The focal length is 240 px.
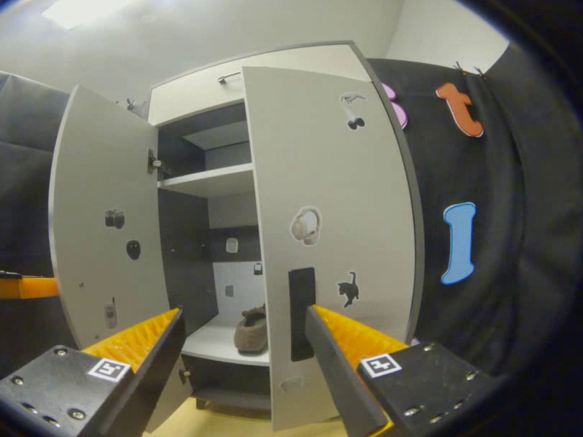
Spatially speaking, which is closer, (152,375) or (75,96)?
(152,375)

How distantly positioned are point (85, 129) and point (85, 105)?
1.94 inches

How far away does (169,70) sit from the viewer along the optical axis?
121.0cm

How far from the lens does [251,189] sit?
63.8 cm

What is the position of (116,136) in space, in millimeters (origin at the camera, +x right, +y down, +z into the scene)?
(-295, -166, 289)

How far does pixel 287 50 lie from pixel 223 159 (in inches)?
16.70

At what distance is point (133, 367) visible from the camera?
6.3 centimetres

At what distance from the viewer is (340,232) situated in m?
0.306

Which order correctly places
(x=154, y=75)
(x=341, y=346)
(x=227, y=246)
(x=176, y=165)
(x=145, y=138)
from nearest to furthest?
(x=341, y=346) < (x=145, y=138) < (x=176, y=165) < (x=227, y=246) < (x=154, y=75)

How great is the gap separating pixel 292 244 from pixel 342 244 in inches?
2.82

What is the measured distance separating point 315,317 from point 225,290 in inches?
24.21

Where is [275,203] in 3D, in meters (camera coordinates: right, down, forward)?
(-0.019, -0.021, 0.282)

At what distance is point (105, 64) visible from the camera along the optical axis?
3.448ft

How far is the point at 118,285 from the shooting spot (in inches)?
10.80

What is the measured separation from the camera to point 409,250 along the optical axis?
33.6 centimetres

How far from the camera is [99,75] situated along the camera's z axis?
3.437ft

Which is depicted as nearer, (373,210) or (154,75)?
(373,210)

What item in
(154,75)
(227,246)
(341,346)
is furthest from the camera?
(154,75)

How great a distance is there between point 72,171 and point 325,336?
0.360m

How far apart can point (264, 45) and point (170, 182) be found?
1.750 m

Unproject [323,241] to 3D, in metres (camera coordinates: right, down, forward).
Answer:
(0.042, 0.033, 0.298)

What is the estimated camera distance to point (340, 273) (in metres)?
0.304

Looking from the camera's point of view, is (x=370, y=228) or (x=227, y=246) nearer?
(x=370, y=228)
